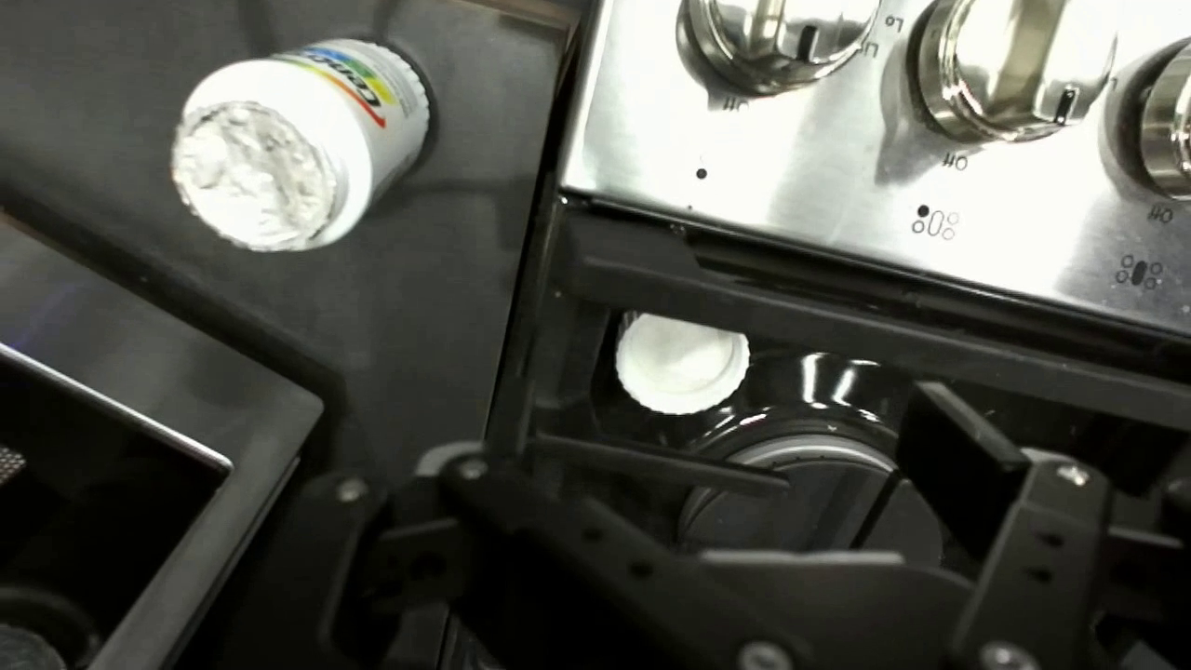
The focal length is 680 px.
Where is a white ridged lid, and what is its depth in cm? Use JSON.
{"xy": [682, 367], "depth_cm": 25.9}
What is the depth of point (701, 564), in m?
0.09
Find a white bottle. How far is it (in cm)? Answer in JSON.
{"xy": [377, 122], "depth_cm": 20.5}
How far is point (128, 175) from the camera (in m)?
0.29
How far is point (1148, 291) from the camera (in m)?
0.23
